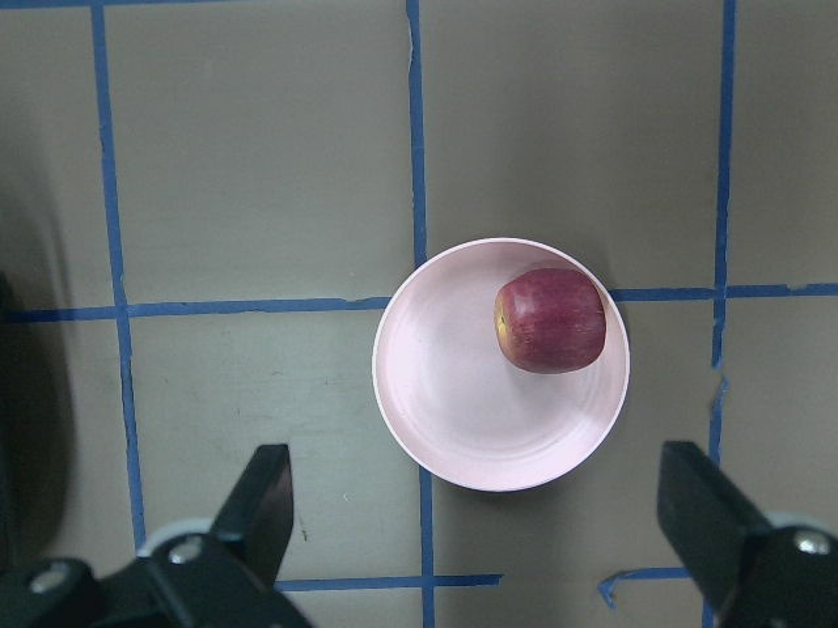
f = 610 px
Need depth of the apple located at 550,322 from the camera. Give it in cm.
The depth is 41.2 centimetres.
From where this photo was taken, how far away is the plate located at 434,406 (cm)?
Its depth is about 49.3 centimetres.
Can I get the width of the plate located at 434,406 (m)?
0.197 metres, roughly.
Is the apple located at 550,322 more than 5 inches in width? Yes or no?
No
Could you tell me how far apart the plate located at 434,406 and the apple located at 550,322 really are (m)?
I get 0.132 metres.
